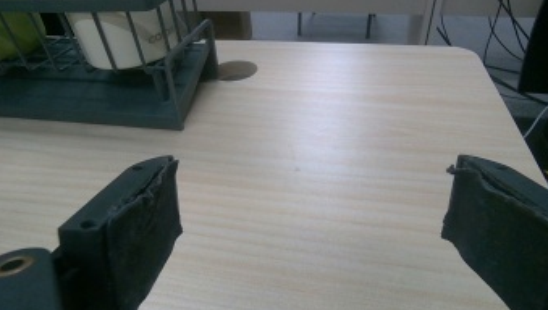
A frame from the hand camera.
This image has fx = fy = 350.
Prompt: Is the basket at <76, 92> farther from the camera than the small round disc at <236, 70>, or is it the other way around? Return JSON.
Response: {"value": "small round disc"}

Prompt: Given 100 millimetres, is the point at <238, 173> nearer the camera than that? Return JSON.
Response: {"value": false}

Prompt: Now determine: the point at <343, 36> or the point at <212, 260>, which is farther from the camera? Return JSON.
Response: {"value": "point at <343, 36>"}

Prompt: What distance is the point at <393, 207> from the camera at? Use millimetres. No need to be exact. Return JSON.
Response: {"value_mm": 209}

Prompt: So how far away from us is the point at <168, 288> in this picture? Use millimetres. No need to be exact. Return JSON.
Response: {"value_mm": 177}

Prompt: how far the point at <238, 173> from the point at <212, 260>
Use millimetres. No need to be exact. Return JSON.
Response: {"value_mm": 69}

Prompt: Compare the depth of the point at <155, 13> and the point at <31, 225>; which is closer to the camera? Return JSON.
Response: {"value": "point at <31, 225>"}

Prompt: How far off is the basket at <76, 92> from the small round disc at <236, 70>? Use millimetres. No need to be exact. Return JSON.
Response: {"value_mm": 151}

